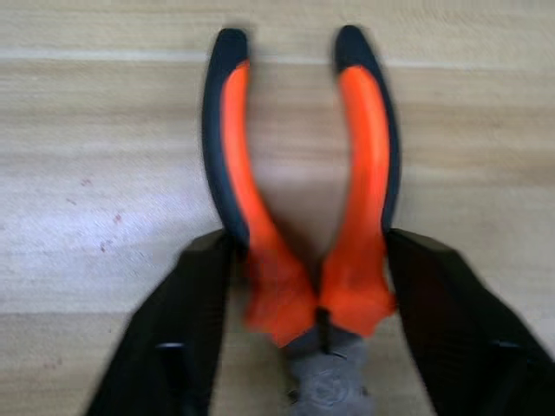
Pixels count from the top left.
What's the camera's distance to the orange-and-black pliers @ [366, 199]? (in mm)
=> 96 mm
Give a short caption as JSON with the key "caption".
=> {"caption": "Orange and black pliers on a wood-grain surface between two dark gripper fingers"}
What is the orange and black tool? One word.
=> Pliers
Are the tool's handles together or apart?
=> Spread apart
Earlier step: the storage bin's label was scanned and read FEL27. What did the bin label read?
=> The bin label read FEL27.
